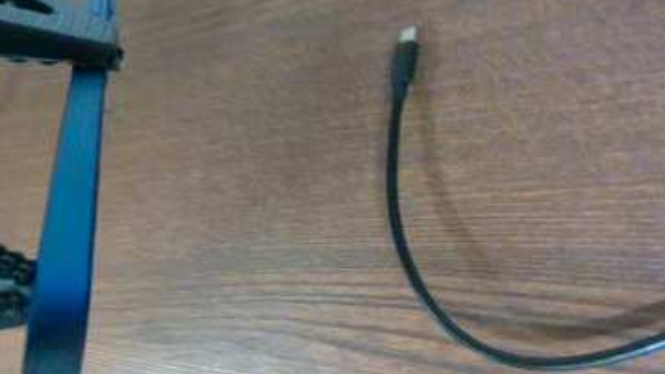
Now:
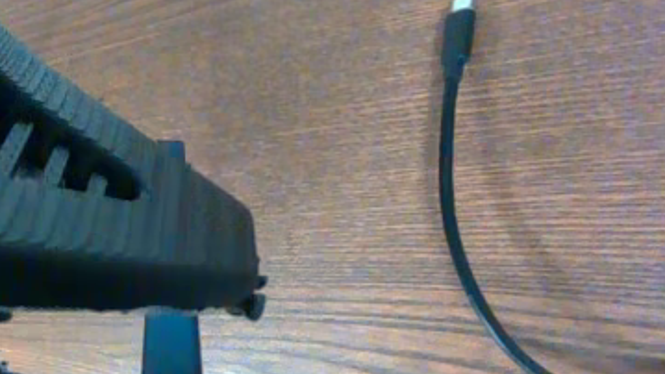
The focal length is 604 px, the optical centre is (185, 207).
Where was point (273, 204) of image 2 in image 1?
[254, 203]
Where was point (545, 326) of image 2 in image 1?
[471, 301]
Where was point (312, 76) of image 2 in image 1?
[288, 94]
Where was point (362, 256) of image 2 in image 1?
[327, 246]
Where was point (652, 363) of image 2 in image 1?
[551, 328]
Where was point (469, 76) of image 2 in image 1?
[413, 96]
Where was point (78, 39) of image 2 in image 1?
hidden
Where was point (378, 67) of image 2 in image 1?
[342, 87]
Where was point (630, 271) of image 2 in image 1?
[536, 254]
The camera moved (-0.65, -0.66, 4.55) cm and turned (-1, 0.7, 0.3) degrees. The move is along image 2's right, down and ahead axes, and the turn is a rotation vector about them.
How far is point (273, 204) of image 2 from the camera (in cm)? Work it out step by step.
In image 1: (254, 203)
Lens distortion: small
Without the rotation = (254, 203) rotated by (1, -0.7, -0.3) degrees = (247, 192)
Parallax in x = 247 - 273 = -26 px
Pixels from centre = 247 - 185 = 62 px
Depth = (focal length * move right - pixels from centre * move ahead) / parallax = (604 * (-0.65) - 62 * 4.55) / (-26) = (-392.6 - 282.1) / (-26) = -674.7 / (-26) = 26.0 cm
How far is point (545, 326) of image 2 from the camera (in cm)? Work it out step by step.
In image 1: (471, 301)
Lens distortion: small
Without the rotation = (471, 301) rotated by (1, -0.7, -0.3) degrees = (462, 288)
Parallax in x = 462 - 545 = -83 px
Pixels from centre = 462 - 185 = 277 px
Depth = (focal length * move right - pixels from centre * move ahead) / parallax = (604 * (-0.65) - 277 * 4.55) / (-83) = (-392.6 - 1260.35) / (-83) = -1652.95 / (-83) = 19.9 cm
